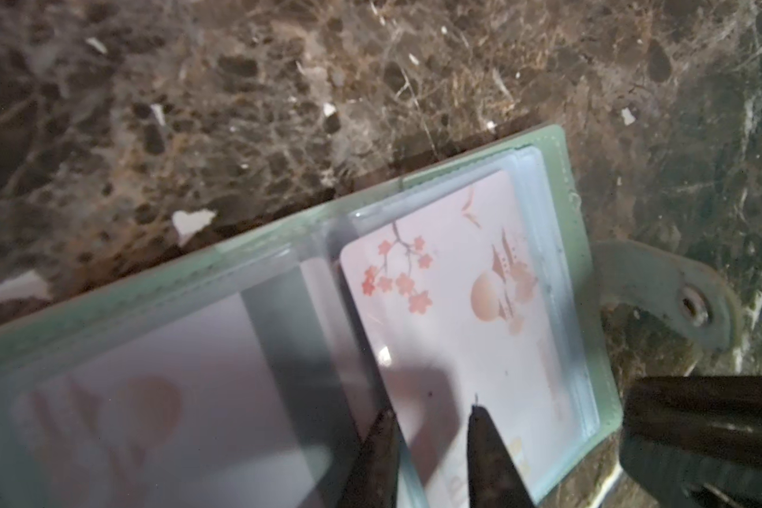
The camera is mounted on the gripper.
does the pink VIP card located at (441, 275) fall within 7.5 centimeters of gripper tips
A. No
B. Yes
B
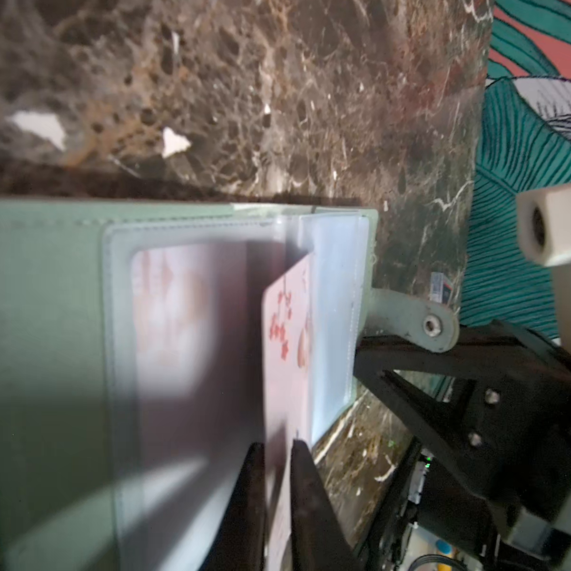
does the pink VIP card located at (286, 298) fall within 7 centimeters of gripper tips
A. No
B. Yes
B
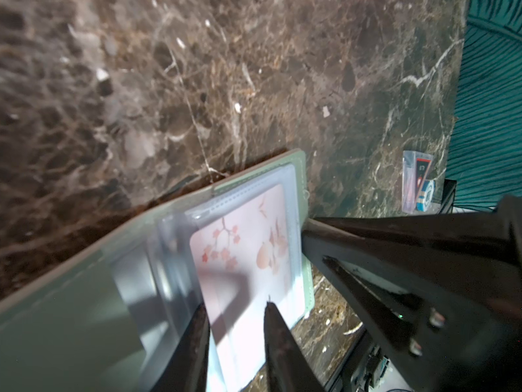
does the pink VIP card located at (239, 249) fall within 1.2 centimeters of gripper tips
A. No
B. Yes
A
